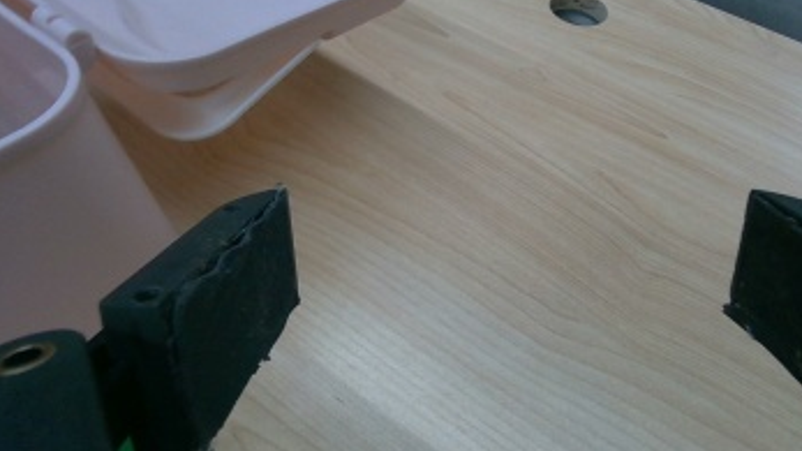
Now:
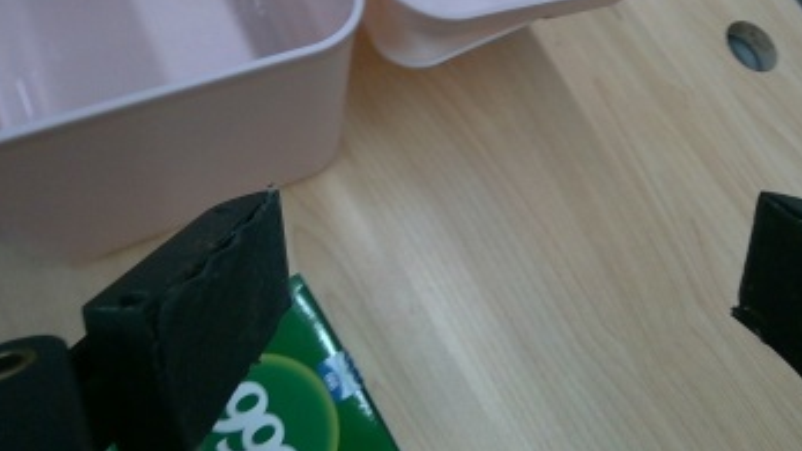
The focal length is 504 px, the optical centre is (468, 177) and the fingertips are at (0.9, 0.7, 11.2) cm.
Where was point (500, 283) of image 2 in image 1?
[427, 323]
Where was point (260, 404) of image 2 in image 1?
out of view
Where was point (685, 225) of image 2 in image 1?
[594, 180]
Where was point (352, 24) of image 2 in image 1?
[73, 85]
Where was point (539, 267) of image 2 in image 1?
[463, 287]
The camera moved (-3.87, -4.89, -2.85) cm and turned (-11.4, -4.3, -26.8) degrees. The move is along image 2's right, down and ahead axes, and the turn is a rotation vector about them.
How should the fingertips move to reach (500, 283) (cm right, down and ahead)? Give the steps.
In image 1: (427, 323)
Lens distortion: small
Without the rotation = (427, 323) rotated by (11.4, 4.3, 26.8) degrees = (428, 198)
Shift in y = 198 - 283 = -85 px
Pixels from centre = 198 - 177 = 21 px
Depth = (focal length × move down - pixels from centre × move ahead) / shift = (504 × (-4.89) - 21 × (-2.85)) / (-85) = (-2464.56 - (-59.85)) / (-85) = -2404.71 / (-85) = 28.3 cm
Right of the camera = (x - centre x) × depth / focal length = (500 - 468) × 28.3 / 504 = 1.8 cm
Down from the camera = (y - centre y) × depth / focal length = (283 - 177) × 28.3 / 504 = 6.0 cm
Offset = (right, down, depth) - fingertips = (1.8, 6.0, 28.3) - (0.9, 0.7, 11.2) = (0.9, 5.3, 17.1) cm
Would the fingertips close on that exact spot? no
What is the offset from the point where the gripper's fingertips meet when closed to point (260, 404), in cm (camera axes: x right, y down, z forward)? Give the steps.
In image 1: out of view, so can't triangulate
Depth ≈ 16.7 cm
Right of the camera = (x - centre x) × depth / focal length = (260 - 468) × 16.7 / 504 = -6.9 cm
Down from the camera = (y - centre y) × depth / focal length = (404 - 177) × 16.7 / 504 = 7.5 cm
Offset = (right, down, depth) - fingertips = (-6.9, 7.5, 16.7) - (0.9, 0.7, 11.2) = (-7.8, 6.8, 5.5) cm
Would the fingertips close on that exact spot? no
